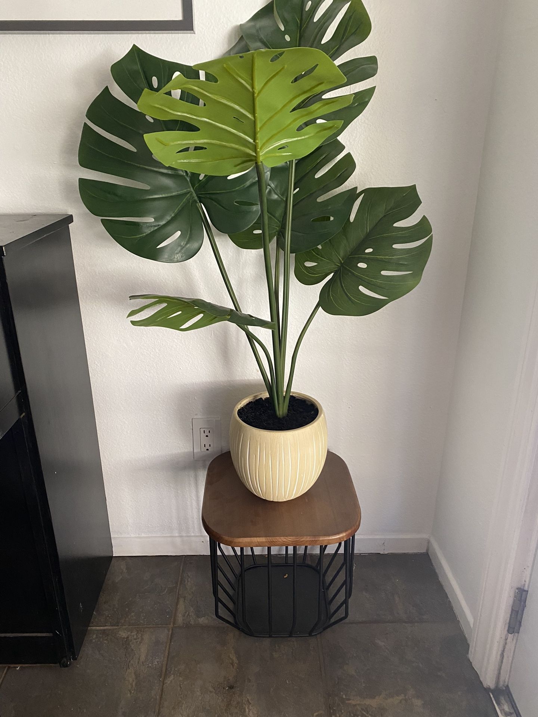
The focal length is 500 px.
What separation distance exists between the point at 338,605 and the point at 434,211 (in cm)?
107

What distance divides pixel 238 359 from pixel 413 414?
0.53 metres

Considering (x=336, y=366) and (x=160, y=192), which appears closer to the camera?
(x=160, y=192)

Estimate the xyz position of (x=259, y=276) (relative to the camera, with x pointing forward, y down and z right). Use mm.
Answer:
(1279, -208, -25)

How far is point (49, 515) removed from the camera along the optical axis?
3.58 feet

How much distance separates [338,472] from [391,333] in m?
0.40

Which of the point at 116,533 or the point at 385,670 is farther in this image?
the point at 116,533

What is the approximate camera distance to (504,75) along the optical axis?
110 centimetres

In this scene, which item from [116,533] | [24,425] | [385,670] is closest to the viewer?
[24,425]

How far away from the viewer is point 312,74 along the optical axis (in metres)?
0.69

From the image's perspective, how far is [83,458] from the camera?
1298mm

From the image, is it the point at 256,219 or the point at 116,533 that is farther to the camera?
the point at 116,533

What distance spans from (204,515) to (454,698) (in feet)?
2.31

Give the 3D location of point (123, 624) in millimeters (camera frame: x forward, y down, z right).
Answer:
(1331, 706, -384)

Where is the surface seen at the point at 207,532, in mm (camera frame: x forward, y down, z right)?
(1118, 387, -137)

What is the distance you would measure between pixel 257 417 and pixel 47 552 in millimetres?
552

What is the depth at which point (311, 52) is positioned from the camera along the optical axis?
0.65 metres

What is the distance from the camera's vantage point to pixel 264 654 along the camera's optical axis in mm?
1247

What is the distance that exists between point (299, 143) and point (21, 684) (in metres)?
1.33

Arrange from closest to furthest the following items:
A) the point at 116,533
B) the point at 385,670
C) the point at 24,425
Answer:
1. the point at 24,425
2. the point at 385,670
3. the point at 116,533

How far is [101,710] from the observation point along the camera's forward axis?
3.69ft

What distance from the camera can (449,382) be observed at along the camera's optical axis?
140 centimetres

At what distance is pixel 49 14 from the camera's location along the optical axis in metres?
1.08
